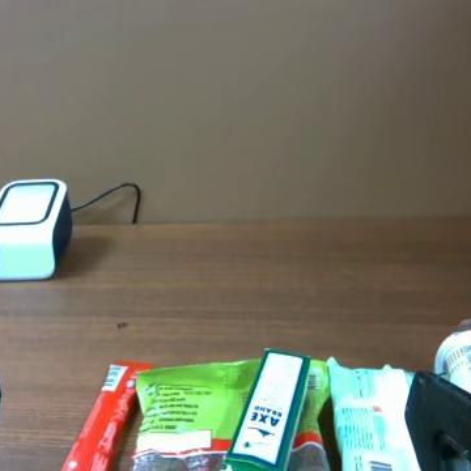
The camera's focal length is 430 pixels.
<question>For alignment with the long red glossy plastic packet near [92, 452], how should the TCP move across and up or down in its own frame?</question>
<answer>Translate 7.4 cm left and 17.7 cm down.</answer>
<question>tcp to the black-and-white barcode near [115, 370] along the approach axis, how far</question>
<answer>20.0 cm along the approach axis.</answer>
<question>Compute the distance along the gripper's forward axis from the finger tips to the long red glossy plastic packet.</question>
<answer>12.3 cm along the approach axis.</answer>
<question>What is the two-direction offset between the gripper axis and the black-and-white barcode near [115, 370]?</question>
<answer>Go 7.3 cm left and 17.7 cm down.</answer>
